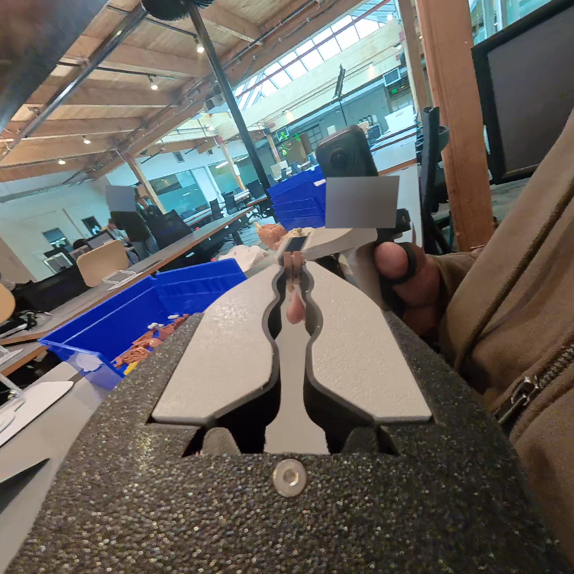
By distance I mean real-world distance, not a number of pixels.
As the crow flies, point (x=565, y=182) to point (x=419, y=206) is 84.2 centimeters.
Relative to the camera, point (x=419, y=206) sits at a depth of 90.3 centimeters.
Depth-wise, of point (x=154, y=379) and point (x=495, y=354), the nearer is point (x=154, y=379).
